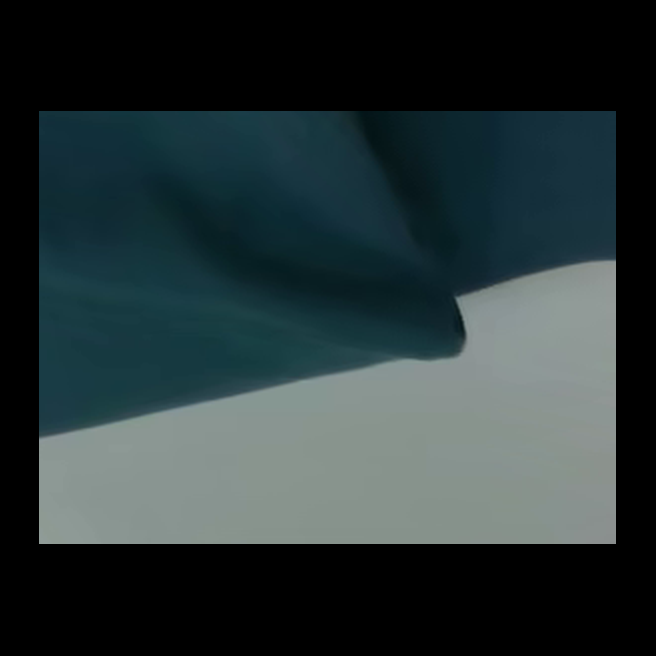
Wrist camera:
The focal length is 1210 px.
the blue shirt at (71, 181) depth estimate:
0.306 m
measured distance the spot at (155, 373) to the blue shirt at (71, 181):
0.089 m
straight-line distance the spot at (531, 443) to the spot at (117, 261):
0.171 m
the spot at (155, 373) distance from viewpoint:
0.379 m
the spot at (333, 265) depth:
0.308 m
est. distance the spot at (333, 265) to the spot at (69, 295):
0.093 m
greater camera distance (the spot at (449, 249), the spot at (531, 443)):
The spot at (531, 443)
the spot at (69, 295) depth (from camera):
0.361 m
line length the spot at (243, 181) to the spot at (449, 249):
0.063 m
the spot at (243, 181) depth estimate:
0.296 m
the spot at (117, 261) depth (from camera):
0.321 m
